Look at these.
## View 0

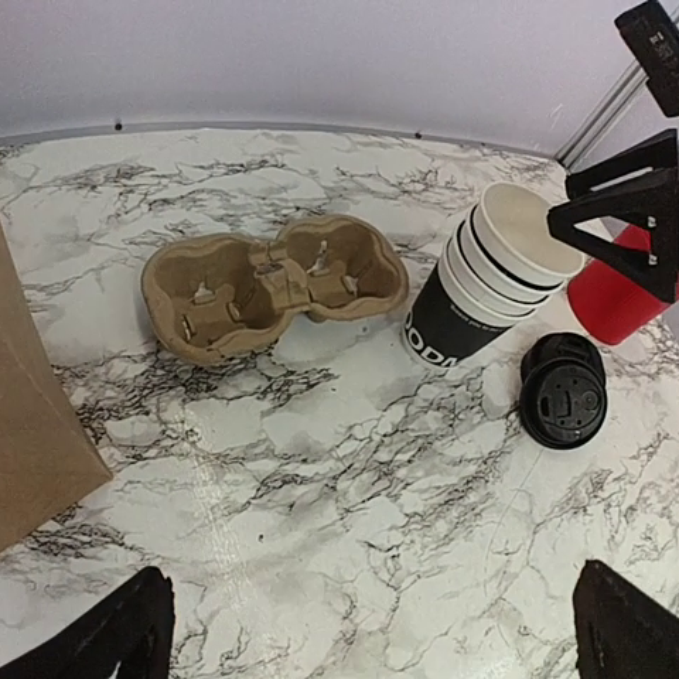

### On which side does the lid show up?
Right

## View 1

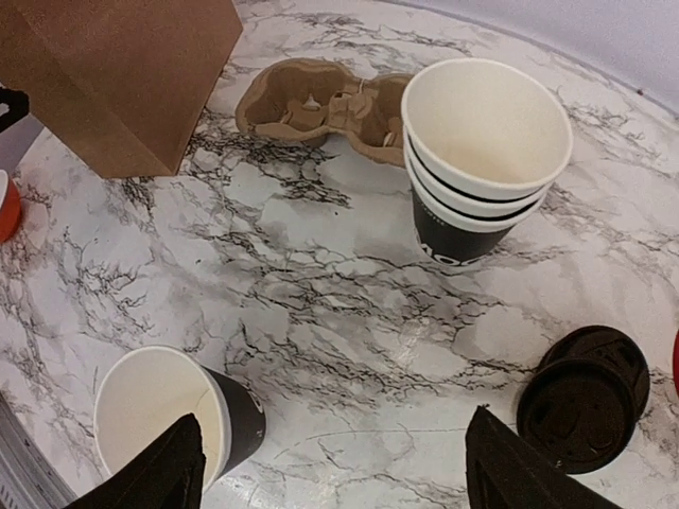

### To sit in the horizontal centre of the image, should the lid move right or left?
Left

